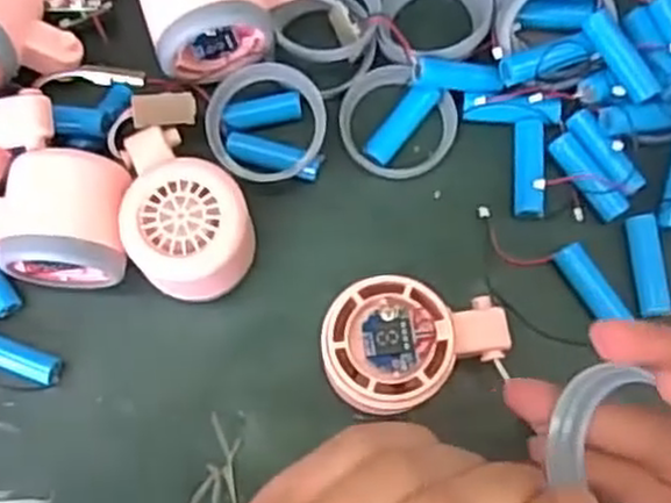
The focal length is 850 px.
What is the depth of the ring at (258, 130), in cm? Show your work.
Edges: (204, 122), (327, 122)
Physical size ≈ 6.1 cm
Size in pixels = 327 - 204 = 123 px
Distance from the camera = focal length * physical size / size in pixels = 850 * 6.1 / 123 = 42.2 cm
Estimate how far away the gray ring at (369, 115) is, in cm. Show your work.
Edges: (337, 121), (459, 121)
Physical size ≈ 6.2 cm
Size in pixels = 459 - 337 = 122 px
Distance from the camera = focal length * physical size / size in pixels = 850 * 6.2 / 122 = 43.2 cm
